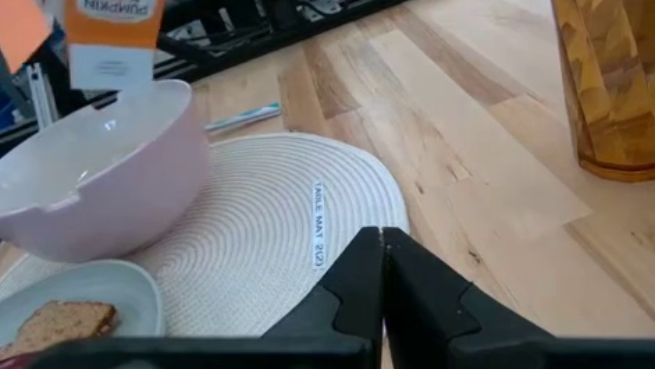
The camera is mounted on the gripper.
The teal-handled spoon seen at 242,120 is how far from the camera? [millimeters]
about 530 millimeters
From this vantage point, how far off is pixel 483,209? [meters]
about 0.289 meters
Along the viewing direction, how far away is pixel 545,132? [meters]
about 0.329 meters
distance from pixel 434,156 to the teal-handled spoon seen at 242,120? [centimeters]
about 26.0 centimeters
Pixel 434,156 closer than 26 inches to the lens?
yes
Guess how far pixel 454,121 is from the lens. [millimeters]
about 385 millimeters
